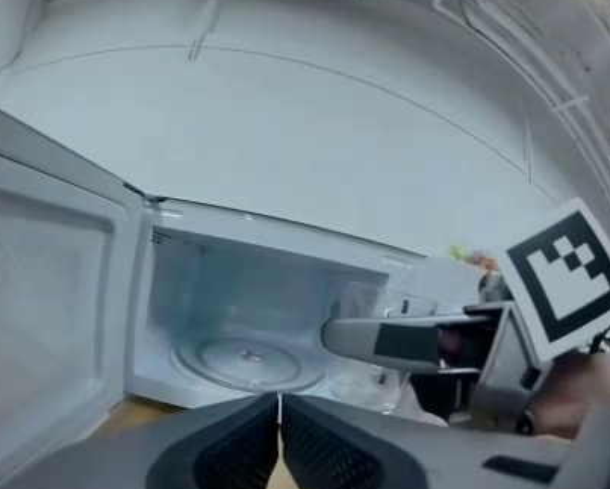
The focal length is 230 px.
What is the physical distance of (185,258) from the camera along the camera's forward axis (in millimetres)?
390

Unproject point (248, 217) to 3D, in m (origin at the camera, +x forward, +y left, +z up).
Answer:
(0.240, 0.059, 0.030)

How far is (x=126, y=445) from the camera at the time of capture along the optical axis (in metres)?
0.041

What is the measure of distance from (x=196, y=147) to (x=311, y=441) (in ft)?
3.022

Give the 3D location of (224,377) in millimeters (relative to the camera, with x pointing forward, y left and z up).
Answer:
(250, 101, -170)

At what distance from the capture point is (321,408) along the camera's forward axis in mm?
81

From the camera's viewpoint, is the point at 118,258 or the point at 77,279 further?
the point at 118,258

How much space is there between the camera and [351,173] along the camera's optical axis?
1031 mm

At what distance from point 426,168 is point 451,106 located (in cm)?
68.8

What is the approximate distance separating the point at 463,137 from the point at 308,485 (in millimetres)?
1955

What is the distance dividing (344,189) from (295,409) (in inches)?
37.97

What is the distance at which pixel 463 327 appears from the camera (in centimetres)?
10.9

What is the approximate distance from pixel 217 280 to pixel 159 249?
23.8 centimetres

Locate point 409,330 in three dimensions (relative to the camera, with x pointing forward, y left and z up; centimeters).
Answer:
(11.9, -6.0, -4.7)

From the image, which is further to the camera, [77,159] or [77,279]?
[77,279]

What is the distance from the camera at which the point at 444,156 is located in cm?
134.0

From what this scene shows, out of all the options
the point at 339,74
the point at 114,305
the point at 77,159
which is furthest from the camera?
the point at 339,74

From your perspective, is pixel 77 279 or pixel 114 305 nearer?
pixel 77 279

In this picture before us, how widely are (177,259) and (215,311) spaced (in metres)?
0.166

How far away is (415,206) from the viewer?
105.1 cm

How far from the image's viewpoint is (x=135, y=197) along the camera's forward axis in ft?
0.620

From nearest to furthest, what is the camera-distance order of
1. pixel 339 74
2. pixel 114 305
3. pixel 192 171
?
pixel 114 305 < pixel 192 171 < pixel 339 74

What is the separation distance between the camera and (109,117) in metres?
0.720
